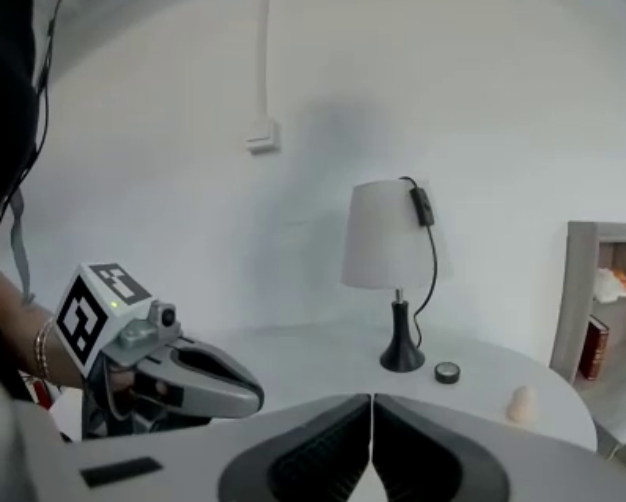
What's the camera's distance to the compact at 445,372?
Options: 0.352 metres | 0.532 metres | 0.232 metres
0.352 metres
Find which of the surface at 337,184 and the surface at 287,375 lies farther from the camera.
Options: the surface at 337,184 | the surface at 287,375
the surface at 337,184
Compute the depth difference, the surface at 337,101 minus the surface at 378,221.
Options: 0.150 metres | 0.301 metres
0.301 metres
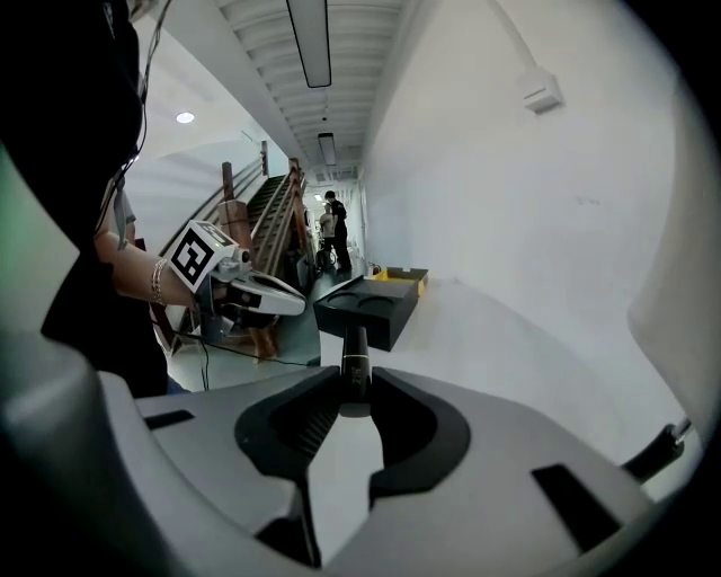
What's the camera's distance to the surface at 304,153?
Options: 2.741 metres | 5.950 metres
2.741 metres
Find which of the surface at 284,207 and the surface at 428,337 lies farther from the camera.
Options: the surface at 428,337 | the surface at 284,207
the surface at 284,207
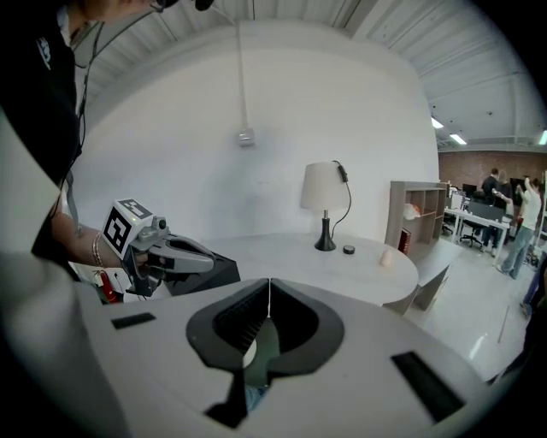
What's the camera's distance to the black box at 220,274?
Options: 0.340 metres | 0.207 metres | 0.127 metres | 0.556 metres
0.340 metres
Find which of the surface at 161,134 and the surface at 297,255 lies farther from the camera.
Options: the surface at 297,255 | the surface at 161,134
the surface at 161,134
